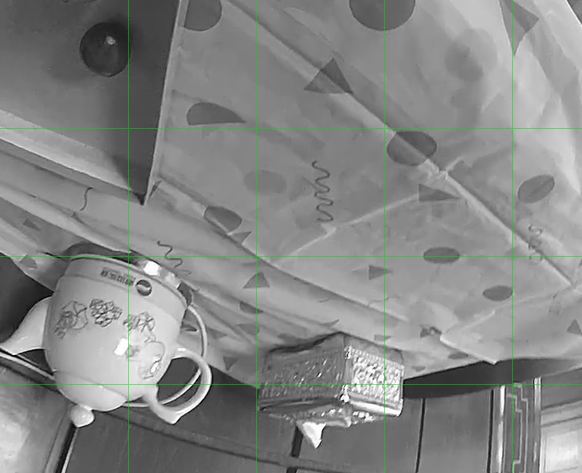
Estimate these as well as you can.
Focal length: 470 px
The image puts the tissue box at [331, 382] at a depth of 558mm.
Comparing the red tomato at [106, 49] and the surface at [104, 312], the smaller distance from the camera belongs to the red tomato at [106, 49].
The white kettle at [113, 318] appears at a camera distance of 451mm.
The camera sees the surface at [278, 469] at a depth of 739mm.
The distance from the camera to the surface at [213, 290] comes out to 521mm.
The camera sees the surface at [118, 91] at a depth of 268mm.
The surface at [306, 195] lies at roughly 337mm from the camera.
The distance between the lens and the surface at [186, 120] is 287mm.
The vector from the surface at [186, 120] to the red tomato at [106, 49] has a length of 81mm.
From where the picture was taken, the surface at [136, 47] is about 234mm away.
